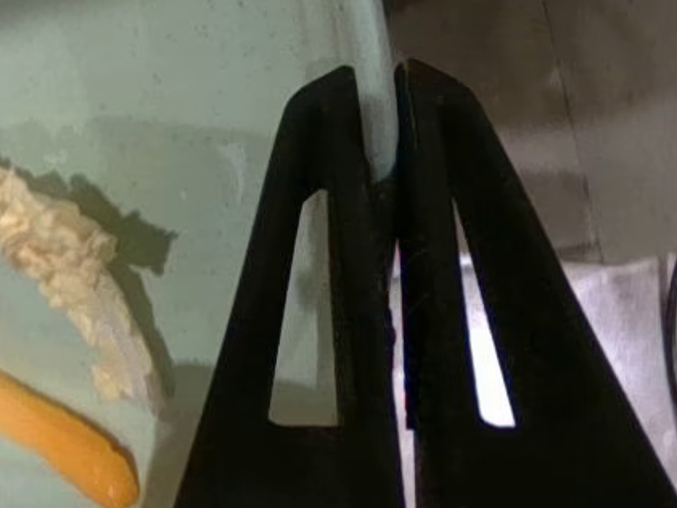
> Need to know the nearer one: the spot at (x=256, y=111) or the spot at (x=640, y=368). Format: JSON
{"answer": "spot at (x=256, y=111)"}
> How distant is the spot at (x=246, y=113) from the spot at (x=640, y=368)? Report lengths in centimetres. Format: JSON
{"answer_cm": 48.5}
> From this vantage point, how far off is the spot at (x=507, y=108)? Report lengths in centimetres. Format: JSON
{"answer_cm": 59.6}
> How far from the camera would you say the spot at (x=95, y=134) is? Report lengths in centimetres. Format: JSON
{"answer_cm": 16.6}
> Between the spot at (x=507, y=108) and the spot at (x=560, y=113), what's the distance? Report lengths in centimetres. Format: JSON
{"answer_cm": 3.0}
